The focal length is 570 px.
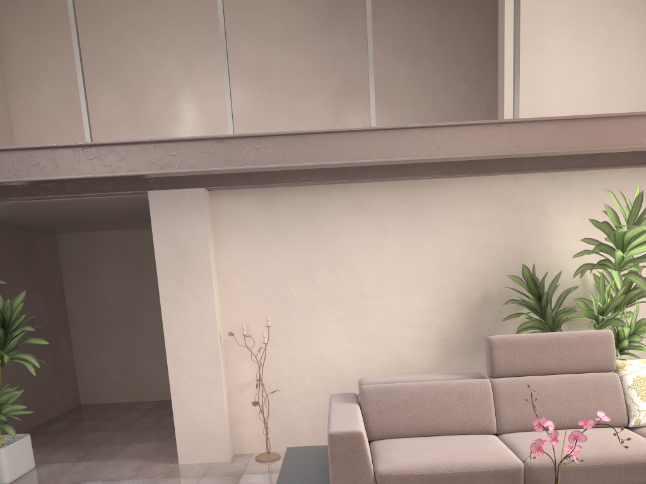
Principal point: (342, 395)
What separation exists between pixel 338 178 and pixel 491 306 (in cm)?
150

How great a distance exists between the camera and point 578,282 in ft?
14.3

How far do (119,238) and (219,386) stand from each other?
331cm

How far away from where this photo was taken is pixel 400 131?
3.47 m

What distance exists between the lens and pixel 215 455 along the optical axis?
14.5 feet

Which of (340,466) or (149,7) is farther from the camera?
(149,7)

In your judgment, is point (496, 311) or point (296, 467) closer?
point (296, 467)

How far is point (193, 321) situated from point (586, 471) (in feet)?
9.30

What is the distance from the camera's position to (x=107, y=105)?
18.9 ft

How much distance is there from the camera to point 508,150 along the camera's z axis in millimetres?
3499

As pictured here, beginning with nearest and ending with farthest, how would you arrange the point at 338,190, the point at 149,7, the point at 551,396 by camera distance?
the point at 551,396 → the point at 338,190 → the point at 149,7

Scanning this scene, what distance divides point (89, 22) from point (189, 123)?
132cm

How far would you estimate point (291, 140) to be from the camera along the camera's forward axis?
3481 mm

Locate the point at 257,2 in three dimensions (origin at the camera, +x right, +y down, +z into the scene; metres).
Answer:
(-0.83, -3.83, 5.59)

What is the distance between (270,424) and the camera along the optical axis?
15.0ft

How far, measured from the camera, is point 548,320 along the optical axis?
3.96 meters

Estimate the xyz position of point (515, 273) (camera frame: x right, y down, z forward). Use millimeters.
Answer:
(1310, -922, 4339)

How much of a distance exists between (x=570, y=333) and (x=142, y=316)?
5009mm

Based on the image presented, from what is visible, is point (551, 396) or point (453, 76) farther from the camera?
point (453, 76)

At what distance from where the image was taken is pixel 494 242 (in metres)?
4.29

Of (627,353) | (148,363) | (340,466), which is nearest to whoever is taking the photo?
(340,466)

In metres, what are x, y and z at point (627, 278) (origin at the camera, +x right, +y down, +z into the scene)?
(1.99, -0.81, 3.99)

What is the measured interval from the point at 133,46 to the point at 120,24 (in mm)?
225
